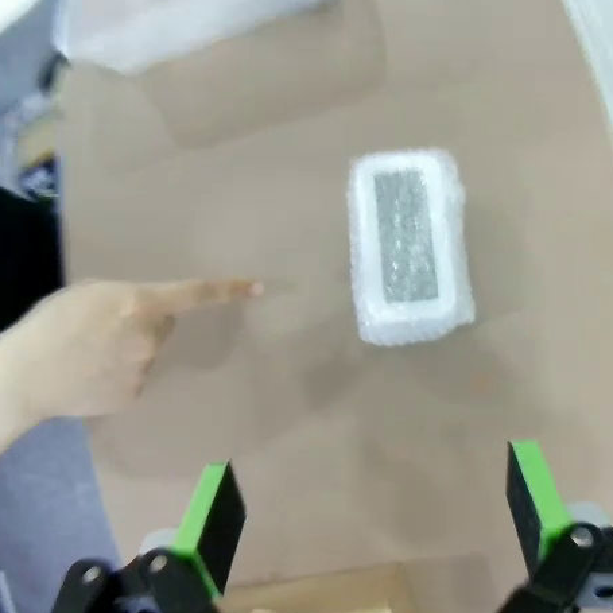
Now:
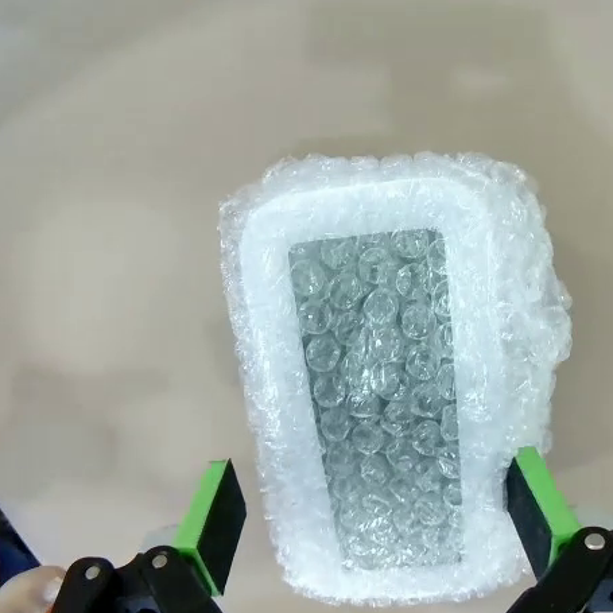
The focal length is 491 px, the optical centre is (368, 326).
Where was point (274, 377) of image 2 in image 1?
[361, 214]
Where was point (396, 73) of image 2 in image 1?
[406, 138]
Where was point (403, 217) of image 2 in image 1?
[409, 162]
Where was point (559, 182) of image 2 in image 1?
[469, 176]
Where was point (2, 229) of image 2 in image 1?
[196, 196]
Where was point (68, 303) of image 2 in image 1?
[231, 235]
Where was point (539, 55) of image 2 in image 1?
[459, 131]
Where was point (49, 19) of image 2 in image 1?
[252, 100]
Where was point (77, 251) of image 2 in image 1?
[247, 207]
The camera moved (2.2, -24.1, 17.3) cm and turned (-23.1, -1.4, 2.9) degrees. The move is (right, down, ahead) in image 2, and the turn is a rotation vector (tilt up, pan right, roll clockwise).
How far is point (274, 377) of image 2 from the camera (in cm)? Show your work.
Match in image 1: (361, 214)
Lens distortion: small
Corrected for the turn = (361, 214) rotated by (23.1, 1.4, -2.9) degrees = (360, -30)
Parallax in y = -30 - 377 = -407 px
Pixels from centre = -30 - 326 = -356 px
Depth = (focal length · move down - pixels from centre · move ahead) / parallax = (491 · (-24.1) - (-356) · 17.3) / (-407) = (-11833.1 - (-6158.8)) / (-407) = -5674.3 / (-407) = 13.9 cm
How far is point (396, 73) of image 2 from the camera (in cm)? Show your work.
Match in image 1: (406, 138)
Lens distortion: too large to triangulate
Estimated depth ≈ 15.1 cm
